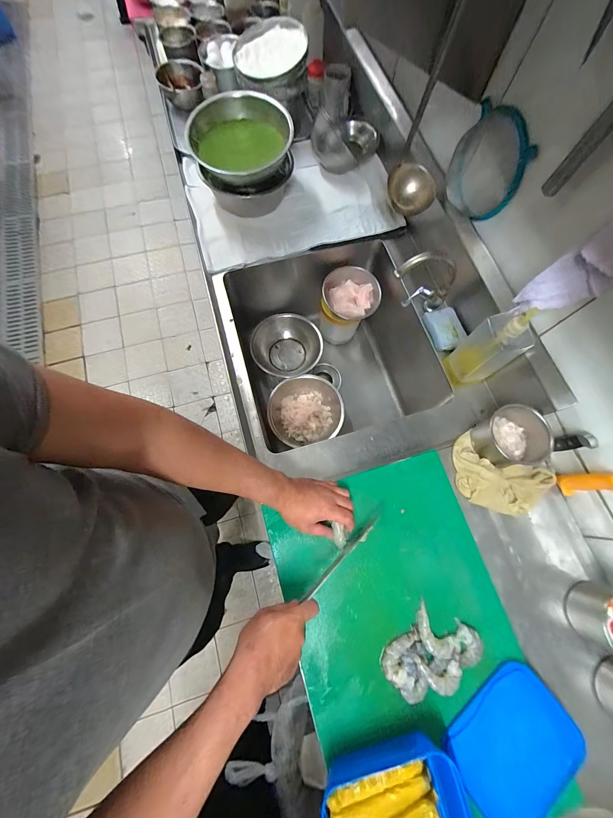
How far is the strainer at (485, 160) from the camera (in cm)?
64.3
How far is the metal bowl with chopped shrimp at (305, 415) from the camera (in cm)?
99.9
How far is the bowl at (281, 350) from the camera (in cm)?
108.3
